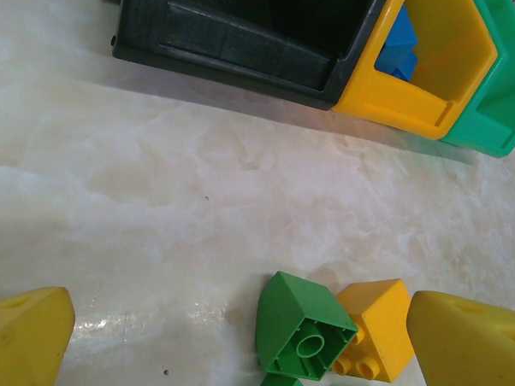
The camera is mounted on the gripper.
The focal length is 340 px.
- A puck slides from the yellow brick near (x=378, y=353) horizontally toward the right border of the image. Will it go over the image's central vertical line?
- no
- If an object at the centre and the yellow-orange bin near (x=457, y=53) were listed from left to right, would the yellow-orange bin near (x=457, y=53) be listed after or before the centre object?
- after
